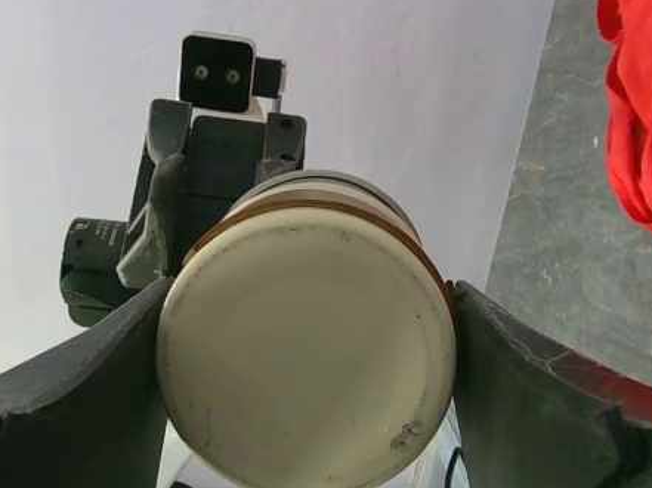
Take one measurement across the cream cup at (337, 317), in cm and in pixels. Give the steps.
True size ~ 6.7 cm
Opposite edges: (199, 456), (419, 237)
Size in the image = sqrt((419 - 199)**2 + (456 - 237)**2) = 310 px
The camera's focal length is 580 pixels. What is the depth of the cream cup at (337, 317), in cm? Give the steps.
Depth = focal length * true size / size in the image = 580 * 6.7 / 310 = 12.5 cm
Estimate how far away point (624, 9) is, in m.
0.45
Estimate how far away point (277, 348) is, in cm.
12.0
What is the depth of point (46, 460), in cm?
7.0
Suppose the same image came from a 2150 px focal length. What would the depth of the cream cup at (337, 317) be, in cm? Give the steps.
Depth = focal length * true size / size in the image = 2150 * 6.7 / 310 = 46.5 cm
